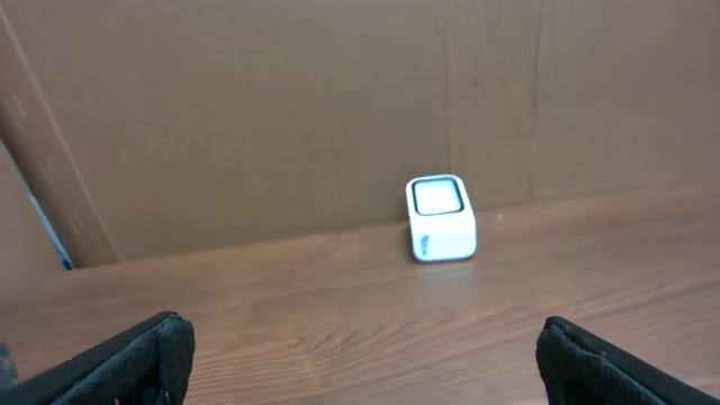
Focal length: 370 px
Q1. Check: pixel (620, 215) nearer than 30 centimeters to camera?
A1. No

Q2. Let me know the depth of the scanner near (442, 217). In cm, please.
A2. 51.5 centimeters from the camera.

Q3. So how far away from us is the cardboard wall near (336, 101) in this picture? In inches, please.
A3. Estimated at 23.0 inches.

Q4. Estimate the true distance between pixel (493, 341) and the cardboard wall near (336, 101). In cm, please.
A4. Just about 40.8 centimeters.

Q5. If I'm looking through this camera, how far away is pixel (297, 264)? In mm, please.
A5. Its depth is about 568 millimeters.

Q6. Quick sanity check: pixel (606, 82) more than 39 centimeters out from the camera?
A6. Yes

